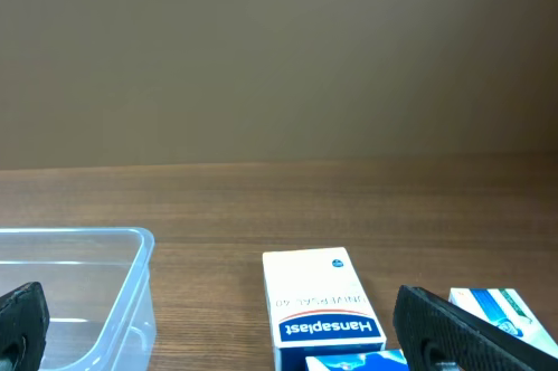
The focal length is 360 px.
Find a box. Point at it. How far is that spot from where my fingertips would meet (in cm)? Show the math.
Where the fingertips would meet: at (229, 301), depth: about 9.5 cm
Box: at (321, 315), depth: about 27.9 cm
Forward = object depth - fingertip depth = 27.9 - 9.5 = 18.4 cm
Right of the fingertips: about 7.1 cm
Down from the fingertips: about 7.9 cm
Straight-line distance = sqrt(forward^2 + right^2 + down^2) = sqrt(18.4^2 + 7.1^2 + 7.9^2) = 21.2 cm
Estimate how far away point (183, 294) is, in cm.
35.9
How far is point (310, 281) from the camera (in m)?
0.314
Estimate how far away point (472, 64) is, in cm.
54.6
